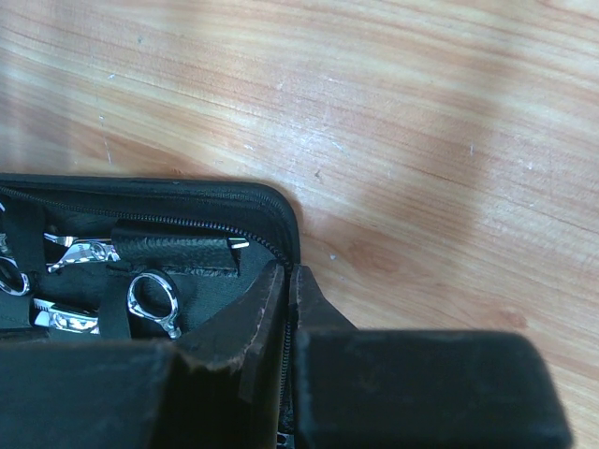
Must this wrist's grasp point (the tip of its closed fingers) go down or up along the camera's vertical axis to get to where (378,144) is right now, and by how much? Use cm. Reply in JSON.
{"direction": "up", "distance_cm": 4.3}

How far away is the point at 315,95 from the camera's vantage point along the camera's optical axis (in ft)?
0.430

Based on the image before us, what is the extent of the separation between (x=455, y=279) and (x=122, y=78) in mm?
144

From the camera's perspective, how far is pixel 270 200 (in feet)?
0.477

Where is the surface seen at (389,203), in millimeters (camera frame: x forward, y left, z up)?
(134, -30, 7)

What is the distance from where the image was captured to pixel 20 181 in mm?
186

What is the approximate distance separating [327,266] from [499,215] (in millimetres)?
61

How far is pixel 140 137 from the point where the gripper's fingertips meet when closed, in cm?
8.0

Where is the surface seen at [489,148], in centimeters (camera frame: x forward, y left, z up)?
(11.8, -5.7, 2.3)

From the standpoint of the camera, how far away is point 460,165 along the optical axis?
122 millimetres

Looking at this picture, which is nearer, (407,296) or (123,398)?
(123,398)

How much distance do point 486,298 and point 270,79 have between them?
0.338 ft

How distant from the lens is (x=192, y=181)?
6.13 inches

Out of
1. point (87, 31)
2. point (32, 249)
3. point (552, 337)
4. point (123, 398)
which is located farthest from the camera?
point (32, 249)

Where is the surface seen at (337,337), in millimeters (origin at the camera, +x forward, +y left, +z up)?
(35, -3, -10)

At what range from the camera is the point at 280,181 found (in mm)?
145

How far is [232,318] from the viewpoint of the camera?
91 mm

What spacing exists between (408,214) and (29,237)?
172mm

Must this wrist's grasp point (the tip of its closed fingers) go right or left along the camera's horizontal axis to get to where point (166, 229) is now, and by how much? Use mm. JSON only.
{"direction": "left", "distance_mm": 49}

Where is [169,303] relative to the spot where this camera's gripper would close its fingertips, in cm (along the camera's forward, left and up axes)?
(2.4, 5.2, -1.7)

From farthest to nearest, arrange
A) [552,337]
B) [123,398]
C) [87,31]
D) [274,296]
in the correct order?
[87,31], [552,337], [274,296], [123,398]

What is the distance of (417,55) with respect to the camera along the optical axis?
11.7 centimetres

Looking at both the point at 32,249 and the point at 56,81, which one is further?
the point at 32,249

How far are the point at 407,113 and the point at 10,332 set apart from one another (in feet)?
0.709

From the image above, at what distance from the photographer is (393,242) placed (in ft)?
0.451

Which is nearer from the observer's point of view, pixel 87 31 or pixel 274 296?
pixel 274 296

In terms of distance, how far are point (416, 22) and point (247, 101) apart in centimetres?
6.0
